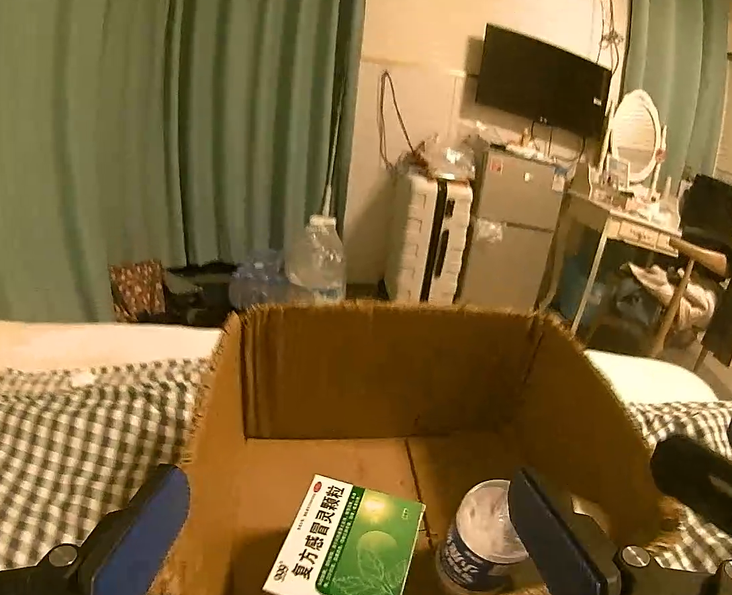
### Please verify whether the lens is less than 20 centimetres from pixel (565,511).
Yes.

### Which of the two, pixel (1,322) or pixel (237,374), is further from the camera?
pixel (1,322)

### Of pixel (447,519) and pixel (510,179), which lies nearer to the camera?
pixel (447,519)

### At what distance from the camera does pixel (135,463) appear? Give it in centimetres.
31.2

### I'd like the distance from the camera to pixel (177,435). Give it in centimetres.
35.0

